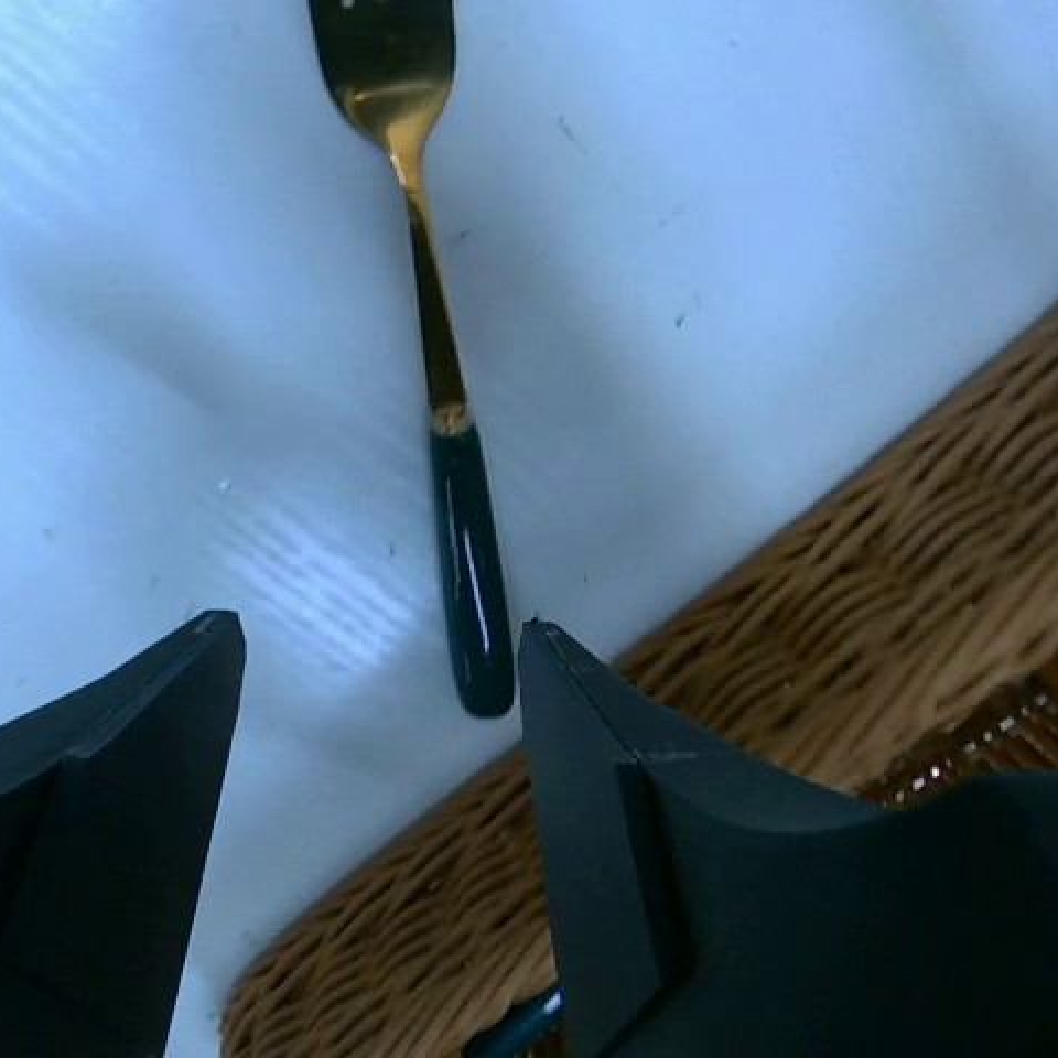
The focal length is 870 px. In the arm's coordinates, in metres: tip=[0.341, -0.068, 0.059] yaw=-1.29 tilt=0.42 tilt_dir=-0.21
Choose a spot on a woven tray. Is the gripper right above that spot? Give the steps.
Woven tray: at (871, 633)
Going straight down, the gripper lands at: (338, 511)
Offset right in the image ≈ 0.101 m
Offset up in the image ≈ -0.015 m
Image right, in the arm's axes = (cos(yaw), sin(yaw)) = (cos(-1.29), sin(-1.29)) = (0.277, -0.961)
Image up, in the arm's axes = (-sin(yaw), cos(yaw)) = (0.961, 0.277)
Move = offset right × image right + offset up × image up = 0.101 × (0.277, -0.961) + (-0.015) × (0.961, 0.277) = (0.014, -0.101) m
New position = tip + move = (0.341, -0.068) + (0.014, -0.101) = (0.355, -0.169) m
Length of the move = √(0.014² + (-0.101)²) = 0.102 m
Lined up (within 0.02 m)? 0.102 ≥ 0.02, so no
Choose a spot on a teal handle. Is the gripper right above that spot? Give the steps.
Teal handle: at (468, 552)
Going straight down, the gripper lands at: (338, 511)
Offset right in the image ≈ 0.027 m
Offset up in the image ≈ -0.010 m
Image right, in the arm's axes = (cos(yaw), sin(yaw)) = (cos(-1.29), sin(-1.29)) = (0.277, -0.961)
Image up, in the arm's axes = (-sin(yaw), cos(yaw)) = (0.961, 0.277)
Move = offset right × image right + offset up × image up = 0.027 × (0.277, -0.961) + (-0.010) × (0.961, 0.277) = (-0.002, -0.029) m
New position = tip + move = (0.341, -0.068) + (-0.002, -0.029) = (0.339, -0.097) m
Length of the move = √((-0.002)² + (-0.029)²) = 0.029 m
Lined up (within 0.02 m)? 0.029 ≥ 0.02, so no
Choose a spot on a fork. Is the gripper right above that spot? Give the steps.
Fork: at (386, 49)
Going straight down, the gripper lands at: (338, 511)
Offset right in the image ≈ 0.011 m
Offset up in the image ≈ 0.087 m
Image right, in the arm's axes = (cos(yaw), sin(yaw)) = (cos(-1.29), sin(-1.29)) = (0.277, -0.961)
Image up, in the arm's axes = (-sin(yaw), cos(yaw)) = (0.961, 0.277)
Move = offset right × image right + offset up × image up = 0.011 × (0.277, -0.961) + 0.087 × (0.961, 0.277) = (0.087, 0.014) m
New position = tip + move = (0.341, -0.068) + (0.087, 0.014) = (0.428, -0.054) m
Length of the move = √(0.087² + 0.014²) = 0.088 m
Lined up (within 0.02 m)? 0.088 ≥ 0.02, so no
